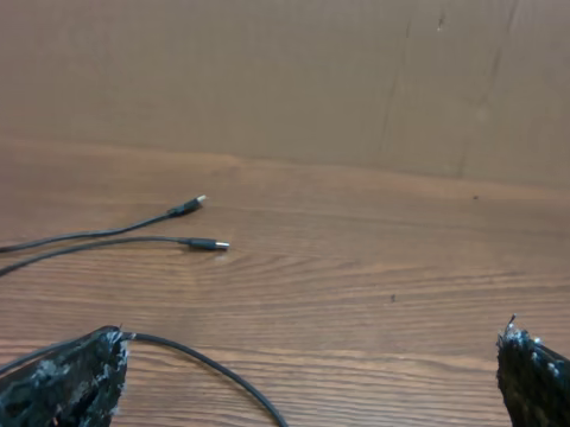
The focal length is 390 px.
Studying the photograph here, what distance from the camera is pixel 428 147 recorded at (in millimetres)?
611

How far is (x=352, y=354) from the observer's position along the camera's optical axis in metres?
0.304

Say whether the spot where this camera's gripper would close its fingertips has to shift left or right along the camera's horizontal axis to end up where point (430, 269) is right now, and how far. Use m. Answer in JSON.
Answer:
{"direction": "right", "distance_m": 0.150}

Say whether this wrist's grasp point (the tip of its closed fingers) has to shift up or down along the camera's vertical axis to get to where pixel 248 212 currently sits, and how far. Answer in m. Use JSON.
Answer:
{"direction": "up", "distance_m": 0.035}

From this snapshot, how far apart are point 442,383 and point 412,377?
23mm

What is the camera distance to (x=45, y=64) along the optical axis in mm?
566

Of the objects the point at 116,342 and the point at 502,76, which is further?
the point at 502,76

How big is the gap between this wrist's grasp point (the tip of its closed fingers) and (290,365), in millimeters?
212

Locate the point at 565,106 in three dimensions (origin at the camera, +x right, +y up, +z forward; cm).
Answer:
(44.8, 17.2, 57.4)

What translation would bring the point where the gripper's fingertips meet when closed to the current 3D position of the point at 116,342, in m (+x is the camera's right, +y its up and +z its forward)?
(-0.047, 0.003, 0.000)

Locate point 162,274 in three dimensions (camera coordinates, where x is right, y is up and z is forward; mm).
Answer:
(-113, -57, 369)

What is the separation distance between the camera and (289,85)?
571 mm

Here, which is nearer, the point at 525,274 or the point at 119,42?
the point at 525,274

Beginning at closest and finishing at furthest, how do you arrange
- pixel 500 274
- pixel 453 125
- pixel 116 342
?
1. pixel 116 342
2. pixel 500 274
3. pixel 453 125

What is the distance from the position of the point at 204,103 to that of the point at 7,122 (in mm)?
295

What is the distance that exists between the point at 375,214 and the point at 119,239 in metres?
0.303

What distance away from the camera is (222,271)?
379mm

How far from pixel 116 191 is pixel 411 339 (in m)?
0.382

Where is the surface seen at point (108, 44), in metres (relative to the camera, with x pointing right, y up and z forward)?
(-0.242, 0.234, 0.551)

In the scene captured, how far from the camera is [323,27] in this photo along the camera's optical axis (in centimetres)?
53.3

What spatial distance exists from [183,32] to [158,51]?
0.148 ft

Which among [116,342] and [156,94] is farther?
[156,94]

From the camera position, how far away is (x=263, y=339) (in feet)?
1.019

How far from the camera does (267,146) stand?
615 mm

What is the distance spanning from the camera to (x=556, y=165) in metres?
0.621

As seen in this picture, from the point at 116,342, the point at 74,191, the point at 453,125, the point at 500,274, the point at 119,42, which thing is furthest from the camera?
the point at 453,125

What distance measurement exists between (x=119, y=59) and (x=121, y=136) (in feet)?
0.371
